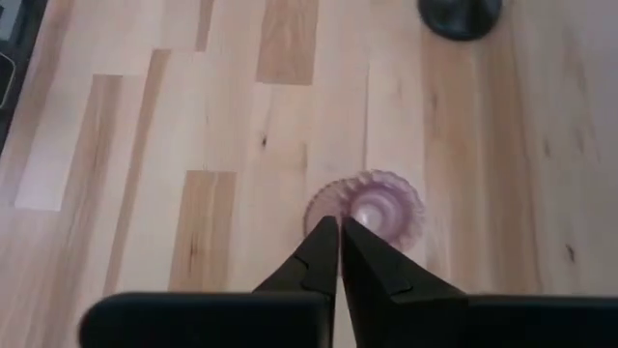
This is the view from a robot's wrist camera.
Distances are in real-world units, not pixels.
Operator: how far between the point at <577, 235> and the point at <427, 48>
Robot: roughly 17.6 centimeters
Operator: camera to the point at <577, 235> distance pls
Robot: roughly 22.1 centimeters
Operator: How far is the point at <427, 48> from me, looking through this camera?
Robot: roughly 25.5 centimeters
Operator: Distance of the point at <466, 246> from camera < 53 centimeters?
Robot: yes
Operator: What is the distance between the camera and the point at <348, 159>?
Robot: roughly 23.2 centimeters
